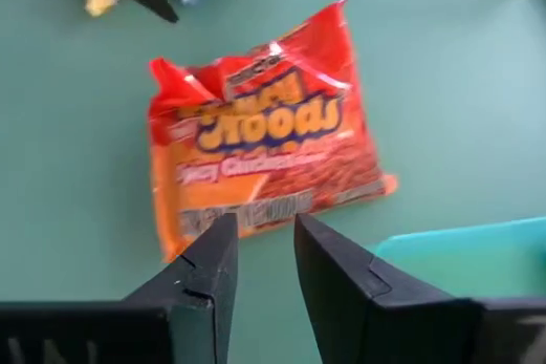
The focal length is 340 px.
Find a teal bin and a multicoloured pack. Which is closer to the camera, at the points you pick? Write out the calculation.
Teal bin: pixel (486, 260), depth ≈ 22.1 cm
Multicoloured pack: pixel (262, 149), depth ≈ 17.6 cm
Depths: 17.6 < 22.1
Closer to the camera: multicoloured pack
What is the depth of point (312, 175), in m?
0.184
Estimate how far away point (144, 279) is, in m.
0.194
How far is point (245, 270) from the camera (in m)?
0.202
